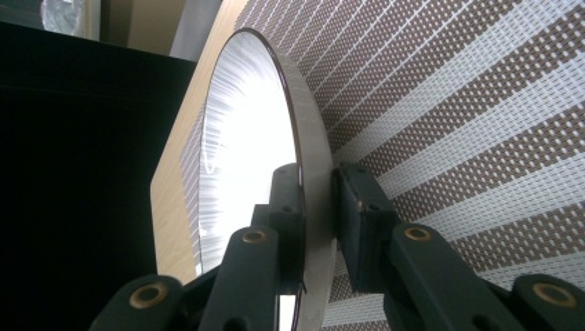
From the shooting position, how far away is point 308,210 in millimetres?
85

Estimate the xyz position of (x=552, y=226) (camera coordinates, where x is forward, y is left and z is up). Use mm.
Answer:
(83, -73, -17)

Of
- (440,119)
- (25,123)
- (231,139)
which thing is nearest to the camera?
(440,119)

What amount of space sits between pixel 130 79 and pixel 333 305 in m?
1.30

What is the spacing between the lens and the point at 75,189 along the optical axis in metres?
1.19

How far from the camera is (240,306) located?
0.163 feet

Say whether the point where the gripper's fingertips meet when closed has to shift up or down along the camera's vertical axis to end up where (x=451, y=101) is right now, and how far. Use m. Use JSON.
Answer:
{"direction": "up", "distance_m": 0.029}

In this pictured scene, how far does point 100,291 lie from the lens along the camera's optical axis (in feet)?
3.74

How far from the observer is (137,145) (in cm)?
131.7

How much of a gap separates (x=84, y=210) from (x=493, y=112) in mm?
1426

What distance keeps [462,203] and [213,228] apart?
7.35 inches

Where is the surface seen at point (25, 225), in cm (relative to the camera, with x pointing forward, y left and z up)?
(107.1, 95.8, -21.7)

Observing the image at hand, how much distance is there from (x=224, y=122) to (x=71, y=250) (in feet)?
4.11

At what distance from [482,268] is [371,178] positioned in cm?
4.9

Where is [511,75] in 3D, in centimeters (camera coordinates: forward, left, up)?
(9.0, -6.6, 2.7)

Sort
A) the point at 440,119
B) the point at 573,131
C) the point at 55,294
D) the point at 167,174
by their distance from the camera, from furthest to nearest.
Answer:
the point at 55,294 > the point at 167,174 > the point at 440,119 > the point at 573,131

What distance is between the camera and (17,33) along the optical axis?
99.7 centimetres

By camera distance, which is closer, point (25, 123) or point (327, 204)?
point (327, 204)

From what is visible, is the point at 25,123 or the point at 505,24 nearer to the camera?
the point at 505,24

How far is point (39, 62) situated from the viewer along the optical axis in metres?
1.06

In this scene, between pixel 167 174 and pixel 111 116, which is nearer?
pixel 167 174

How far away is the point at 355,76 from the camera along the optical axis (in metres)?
0.14

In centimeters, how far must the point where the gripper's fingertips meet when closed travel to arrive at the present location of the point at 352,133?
4.4

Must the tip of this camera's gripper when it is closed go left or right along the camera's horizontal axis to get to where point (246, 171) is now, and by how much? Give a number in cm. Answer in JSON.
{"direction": "left", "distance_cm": 4.2}

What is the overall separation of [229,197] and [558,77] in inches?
7.79

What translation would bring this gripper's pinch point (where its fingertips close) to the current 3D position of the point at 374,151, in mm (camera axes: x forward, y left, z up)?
(21, -28, 13)

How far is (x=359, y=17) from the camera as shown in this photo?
139mm
